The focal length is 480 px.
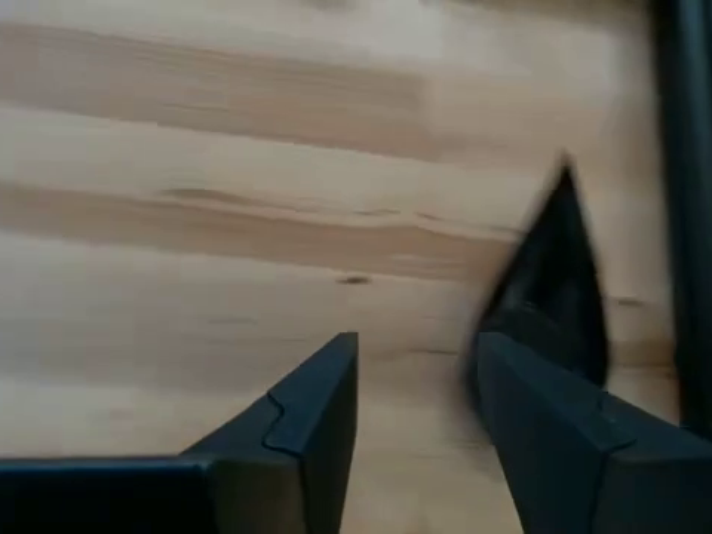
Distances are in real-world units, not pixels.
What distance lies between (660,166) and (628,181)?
1.8cm

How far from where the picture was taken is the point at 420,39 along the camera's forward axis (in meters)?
0.196

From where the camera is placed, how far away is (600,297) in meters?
0.175

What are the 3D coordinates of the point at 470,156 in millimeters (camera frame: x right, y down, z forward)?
(45, -43, 187)

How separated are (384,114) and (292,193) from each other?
0.048 metres

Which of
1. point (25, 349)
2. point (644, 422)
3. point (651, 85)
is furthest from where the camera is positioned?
point (651, 85)

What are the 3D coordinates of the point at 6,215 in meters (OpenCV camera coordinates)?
(-0.112, -0.016, 0.160)

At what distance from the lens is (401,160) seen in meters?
0.183

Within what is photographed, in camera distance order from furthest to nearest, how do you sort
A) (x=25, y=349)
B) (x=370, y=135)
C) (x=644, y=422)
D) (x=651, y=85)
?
1. (x=651, y=85)
2. (x=370, y=135)
3. (x=25, y=349)
4. (x=644, y=422)

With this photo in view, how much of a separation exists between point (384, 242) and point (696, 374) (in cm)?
12.3

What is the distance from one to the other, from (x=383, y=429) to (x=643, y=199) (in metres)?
0.140

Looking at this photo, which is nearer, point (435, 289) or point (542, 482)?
point (542, 482)

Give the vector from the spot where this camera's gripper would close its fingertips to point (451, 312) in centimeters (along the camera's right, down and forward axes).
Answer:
(1.8, -0.3, 6.3)

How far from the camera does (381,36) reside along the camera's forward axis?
0.636ft

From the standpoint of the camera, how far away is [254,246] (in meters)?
0.168

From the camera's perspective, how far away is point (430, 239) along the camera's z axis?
17.7 cm

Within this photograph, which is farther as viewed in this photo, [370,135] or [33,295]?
[370,135]

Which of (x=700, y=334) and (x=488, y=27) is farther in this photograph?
(x=488, y=27)

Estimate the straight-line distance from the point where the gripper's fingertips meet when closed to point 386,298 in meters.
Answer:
0.062

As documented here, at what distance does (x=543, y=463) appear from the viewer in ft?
0.241

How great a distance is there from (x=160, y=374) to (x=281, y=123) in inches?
3.78

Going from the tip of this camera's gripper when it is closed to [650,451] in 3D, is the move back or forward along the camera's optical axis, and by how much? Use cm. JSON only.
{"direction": "back", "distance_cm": 5.2}

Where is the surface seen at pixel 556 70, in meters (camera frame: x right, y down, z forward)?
(0.086, -0.084, 0.202)

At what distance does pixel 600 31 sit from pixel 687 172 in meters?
0.076

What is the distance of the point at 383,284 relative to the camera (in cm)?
17.1

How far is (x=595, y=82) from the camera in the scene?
0.203 meters

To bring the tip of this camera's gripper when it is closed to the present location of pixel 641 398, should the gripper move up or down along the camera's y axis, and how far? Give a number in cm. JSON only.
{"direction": "down", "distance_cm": 3.0}
